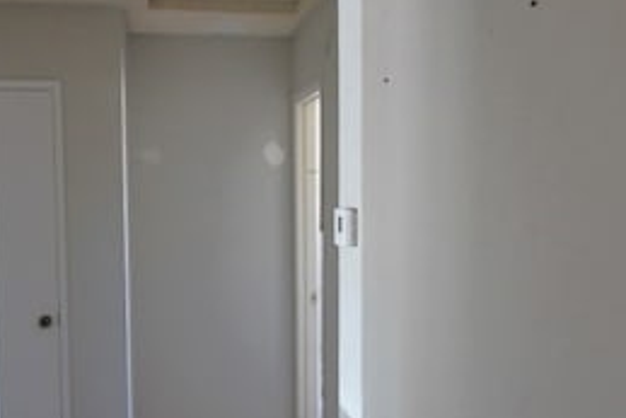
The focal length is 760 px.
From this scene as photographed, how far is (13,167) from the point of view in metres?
3.82

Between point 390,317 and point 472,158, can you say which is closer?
point 472,158

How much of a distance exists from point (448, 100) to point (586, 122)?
0.41 meters

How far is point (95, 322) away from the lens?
3.88 m

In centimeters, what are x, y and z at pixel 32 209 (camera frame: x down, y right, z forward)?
(1, -143, 386)

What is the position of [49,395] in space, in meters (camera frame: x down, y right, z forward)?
(0.96, -1.36, 3.85)

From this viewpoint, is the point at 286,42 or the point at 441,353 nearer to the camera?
the point at 441,353

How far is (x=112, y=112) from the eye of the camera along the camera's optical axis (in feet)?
12.7

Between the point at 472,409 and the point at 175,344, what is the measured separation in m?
3.70

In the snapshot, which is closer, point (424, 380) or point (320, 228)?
point (424, 380)

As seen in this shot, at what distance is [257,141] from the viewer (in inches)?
187

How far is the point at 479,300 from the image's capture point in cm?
115

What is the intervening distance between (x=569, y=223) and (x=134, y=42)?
413 cm

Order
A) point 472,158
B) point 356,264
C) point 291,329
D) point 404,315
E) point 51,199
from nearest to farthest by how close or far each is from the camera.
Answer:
point 472,158 → point 404,315 → point 356,264 → point 51,199 → point 291,329

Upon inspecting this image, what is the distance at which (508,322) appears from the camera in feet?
3.47

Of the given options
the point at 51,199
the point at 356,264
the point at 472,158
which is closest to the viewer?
the point at 472,158

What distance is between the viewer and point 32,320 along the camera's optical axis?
3834 millimetres

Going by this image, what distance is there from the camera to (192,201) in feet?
15.4

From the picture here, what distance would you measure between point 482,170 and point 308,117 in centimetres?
358

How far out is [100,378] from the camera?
3.89m

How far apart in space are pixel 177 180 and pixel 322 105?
127 cm

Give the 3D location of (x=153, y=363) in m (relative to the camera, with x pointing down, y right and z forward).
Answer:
(0.96, -0.99, 4.64)

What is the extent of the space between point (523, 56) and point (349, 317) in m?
1.33
